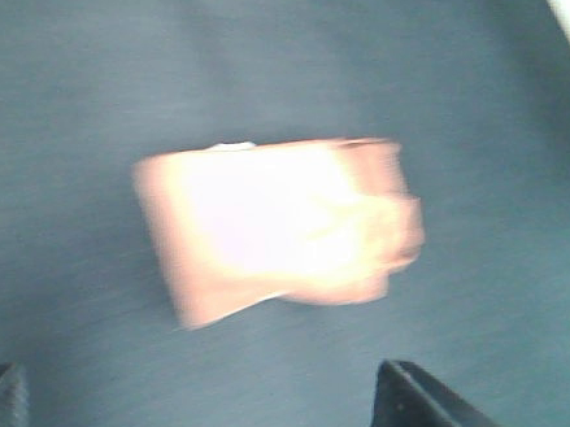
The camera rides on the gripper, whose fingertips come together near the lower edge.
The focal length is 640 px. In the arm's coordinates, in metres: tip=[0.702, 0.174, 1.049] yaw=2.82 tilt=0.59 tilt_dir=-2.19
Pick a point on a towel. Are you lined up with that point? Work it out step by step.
Towel: at (282, 229)
Going straight down, the gripper lands at: (95, 379)
Gap right in the image ~ 0.126 m
Gap up in the image ~ 0.107 m
Image right, in the arm's axes = (cos(yaw), sin(yaw)) = (cos(2.82), sin(2.82)) = (-0.949, 0.316)
Image up, in the arm's axes = (-sin(yaw), cos(yaw)) = (-0.316, -0.949)
Move = gap right * image right + gap up * image up = 0.126 * (-0.949, 0.316) + 0.107 * (-0.316, -0.949) = (-0.153, -0.062) m
Goal = tip + move = (0.702, 0.174) + (-0.153, -0.062) = (0.549, 0.112) m
Distance to move = sqrt((-0.153)**2 + (-0.062)**2) = 0.165 m
Lined up (within 0.02 m)? 0.165 >= 0.02, so no
